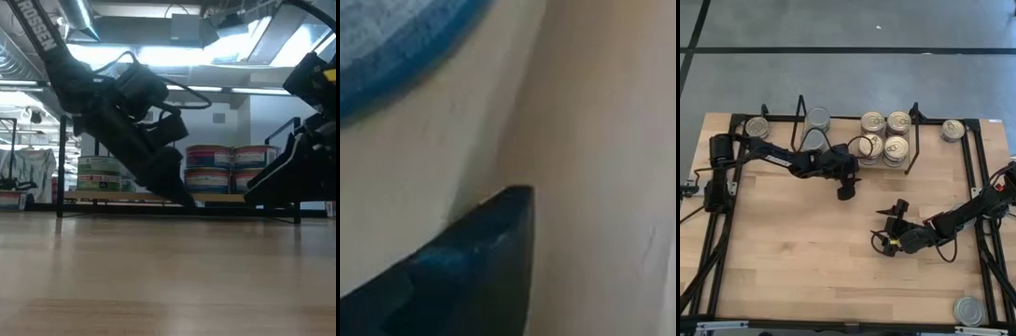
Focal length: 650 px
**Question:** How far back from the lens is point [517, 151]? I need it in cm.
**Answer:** 13.4 centimetres.

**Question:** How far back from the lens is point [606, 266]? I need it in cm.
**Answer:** 12.1 centimetres.

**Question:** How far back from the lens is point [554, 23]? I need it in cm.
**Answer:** 14.6 centimetres.

